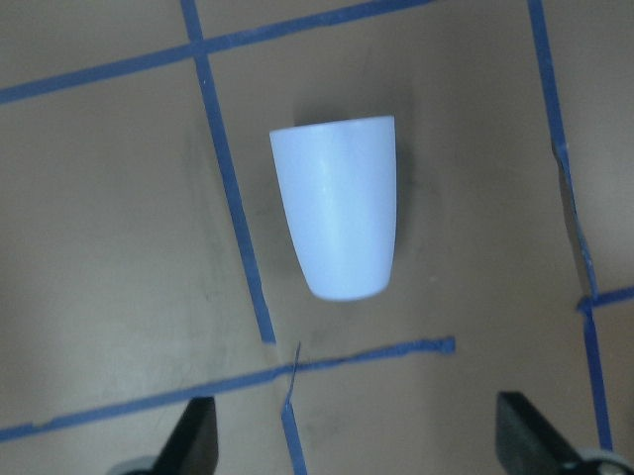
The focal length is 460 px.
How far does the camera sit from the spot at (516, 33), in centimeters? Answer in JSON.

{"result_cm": 31.9}

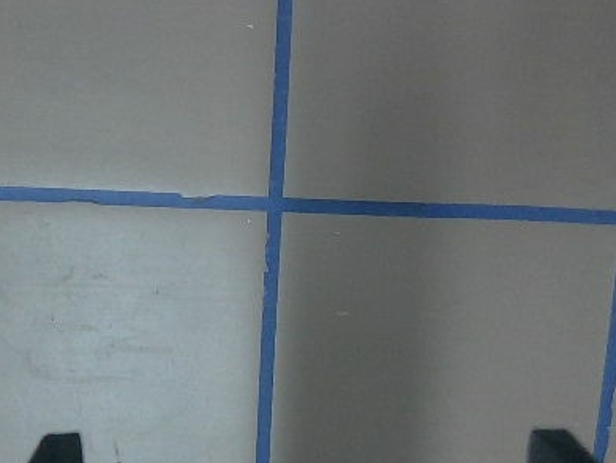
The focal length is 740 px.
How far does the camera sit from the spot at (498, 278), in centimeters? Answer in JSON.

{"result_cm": 51.3}

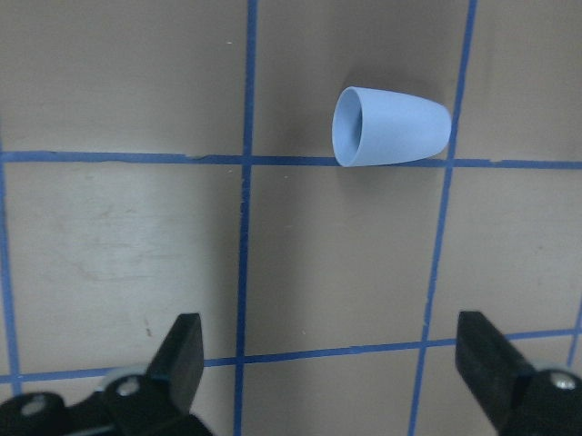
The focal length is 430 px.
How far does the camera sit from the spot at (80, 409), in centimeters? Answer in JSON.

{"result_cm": 10.0}

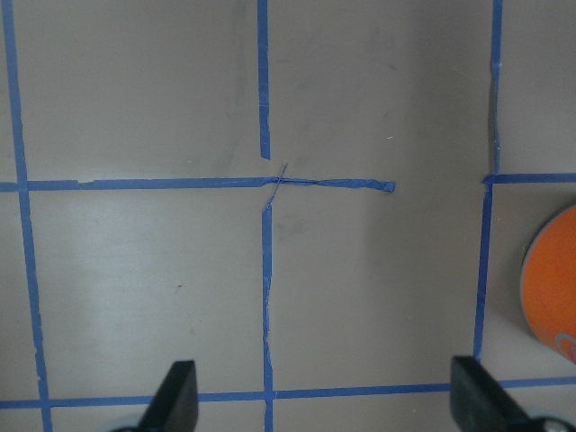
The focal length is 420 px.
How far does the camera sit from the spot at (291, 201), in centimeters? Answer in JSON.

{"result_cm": 43.5}

